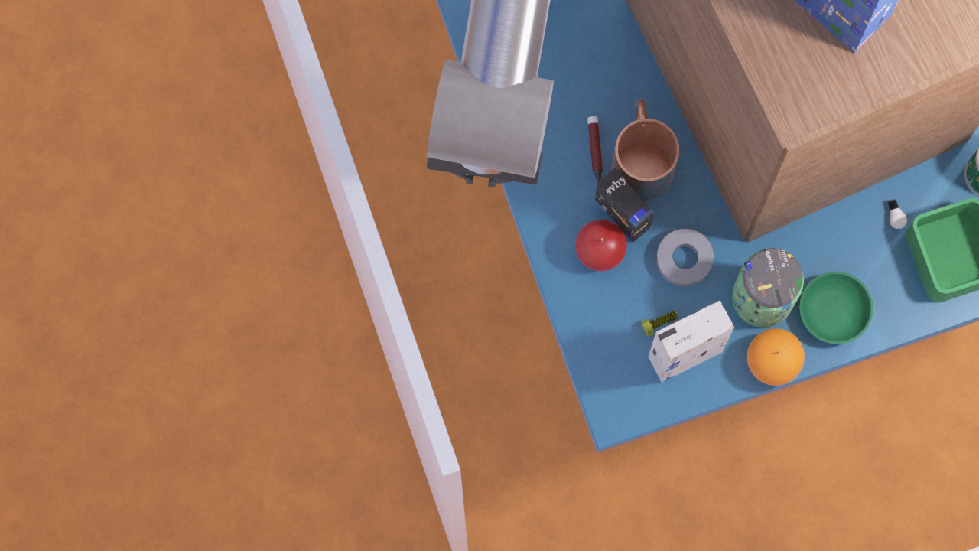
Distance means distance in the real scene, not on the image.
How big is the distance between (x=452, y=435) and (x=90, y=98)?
73.6cm

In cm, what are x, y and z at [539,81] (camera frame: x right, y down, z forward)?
(5.3, -20.6, 303.9)

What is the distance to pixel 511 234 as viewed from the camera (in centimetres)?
420.3

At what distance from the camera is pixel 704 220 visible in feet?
11.59

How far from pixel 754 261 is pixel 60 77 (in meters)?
1.31

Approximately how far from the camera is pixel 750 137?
125.88 inches

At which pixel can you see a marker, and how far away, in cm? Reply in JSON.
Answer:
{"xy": [595, 146], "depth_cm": 353.8}

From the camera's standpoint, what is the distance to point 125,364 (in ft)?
13.67

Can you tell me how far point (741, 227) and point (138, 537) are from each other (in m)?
1.11

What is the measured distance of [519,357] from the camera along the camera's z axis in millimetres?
4168

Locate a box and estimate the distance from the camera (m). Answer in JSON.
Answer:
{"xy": [623, 205], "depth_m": 3.441}

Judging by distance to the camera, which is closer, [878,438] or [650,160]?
[650,160]

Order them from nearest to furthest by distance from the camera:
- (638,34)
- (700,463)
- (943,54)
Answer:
(943,54), (638,34), (700,463)

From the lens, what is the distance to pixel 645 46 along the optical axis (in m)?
3.58

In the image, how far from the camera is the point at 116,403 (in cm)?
415.6

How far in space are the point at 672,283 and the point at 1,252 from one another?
3.818 ft

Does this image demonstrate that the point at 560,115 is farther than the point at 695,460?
No

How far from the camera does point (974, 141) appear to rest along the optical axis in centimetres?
355.2

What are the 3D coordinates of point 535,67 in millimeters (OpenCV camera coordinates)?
(48, -221, 3043)
